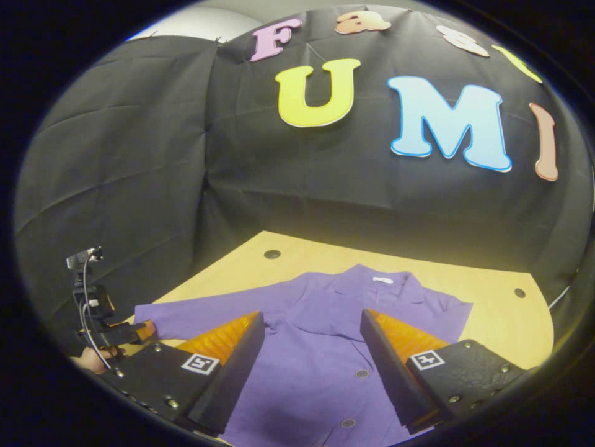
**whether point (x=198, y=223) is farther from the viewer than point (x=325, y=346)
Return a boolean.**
true

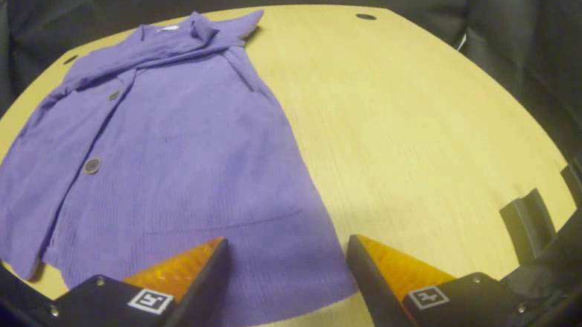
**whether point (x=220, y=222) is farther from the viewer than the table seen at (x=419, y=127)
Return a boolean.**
false

